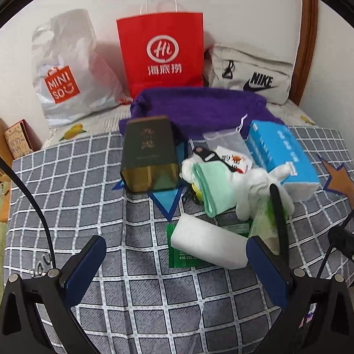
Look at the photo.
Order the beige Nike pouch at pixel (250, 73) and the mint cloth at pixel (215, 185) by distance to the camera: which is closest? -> mint cloth
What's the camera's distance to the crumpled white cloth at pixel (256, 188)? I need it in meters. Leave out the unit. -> 0.199
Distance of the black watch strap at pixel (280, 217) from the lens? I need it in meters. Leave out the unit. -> 0.178
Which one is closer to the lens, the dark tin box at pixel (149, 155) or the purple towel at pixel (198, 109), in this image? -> dark tin box
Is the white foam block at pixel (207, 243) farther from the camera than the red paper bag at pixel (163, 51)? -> No
